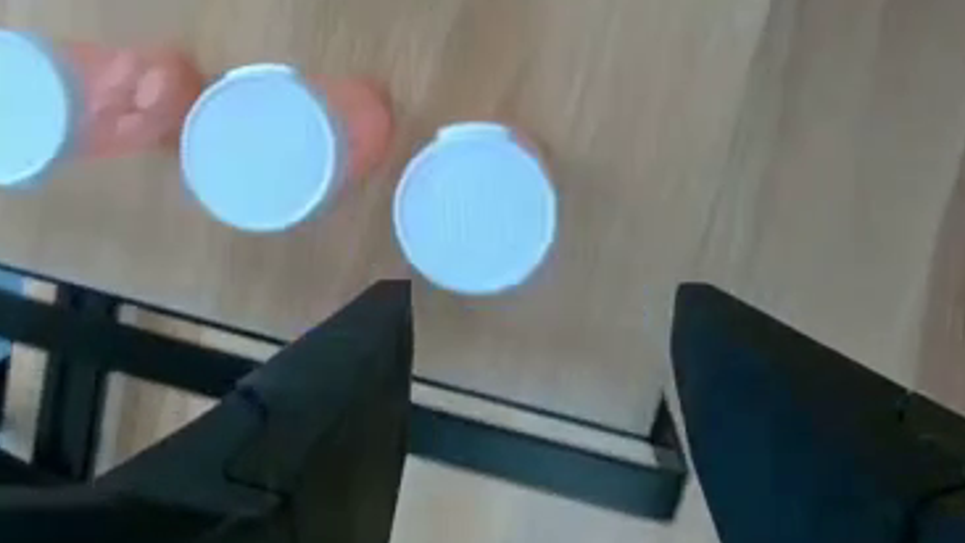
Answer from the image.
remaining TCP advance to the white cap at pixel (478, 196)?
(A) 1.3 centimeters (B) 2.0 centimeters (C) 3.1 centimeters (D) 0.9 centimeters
C
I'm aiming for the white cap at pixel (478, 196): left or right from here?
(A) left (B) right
A
